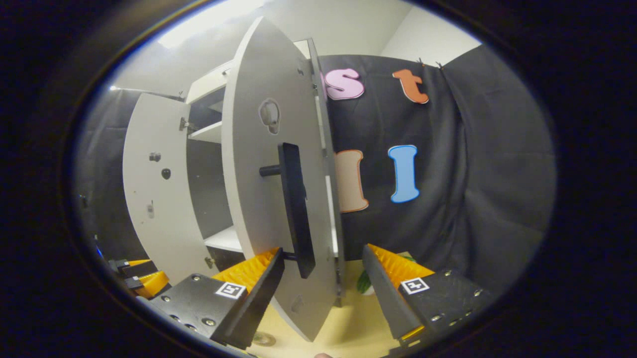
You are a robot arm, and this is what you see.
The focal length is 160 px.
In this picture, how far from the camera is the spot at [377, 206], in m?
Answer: 0.697 m
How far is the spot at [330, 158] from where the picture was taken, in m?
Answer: 0.331 m
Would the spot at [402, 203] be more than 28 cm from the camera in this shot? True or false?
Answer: true
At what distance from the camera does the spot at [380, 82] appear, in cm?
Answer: 59.6 cm
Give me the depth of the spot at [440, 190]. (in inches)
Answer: 24.3 in
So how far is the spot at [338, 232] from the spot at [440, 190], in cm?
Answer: 62.5 cm
